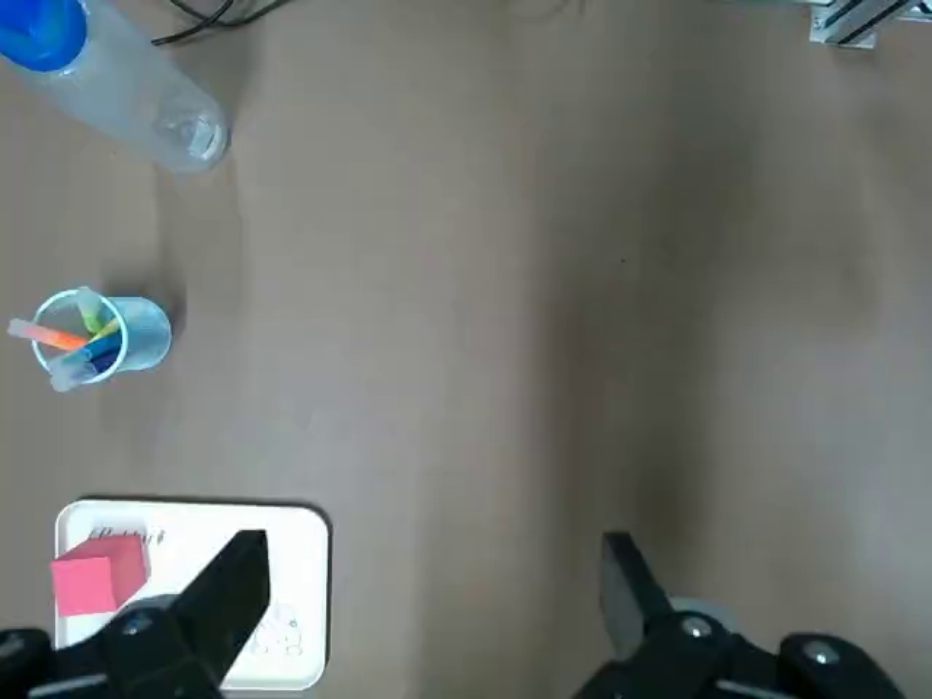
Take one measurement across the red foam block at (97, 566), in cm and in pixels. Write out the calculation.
True span ~ 8.2 cm
Edge pixels: (94, 538), (103, 611)
Apparent span = sqrt((103 - 94)**2 + (611 - 538)**2) = 74 px
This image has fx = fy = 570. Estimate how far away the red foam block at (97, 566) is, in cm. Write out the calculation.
Depth = focal length * true span / apparent span = 570 * 8.2 / 74 = 63.2 cm
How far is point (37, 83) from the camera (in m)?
0.41
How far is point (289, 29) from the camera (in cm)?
60.6
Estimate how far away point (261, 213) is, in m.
0.62
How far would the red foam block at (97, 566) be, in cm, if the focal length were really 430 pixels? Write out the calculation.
Depth = focal length * true span / apparent span = 430 * 8.2 / 74 = 47.6 cm
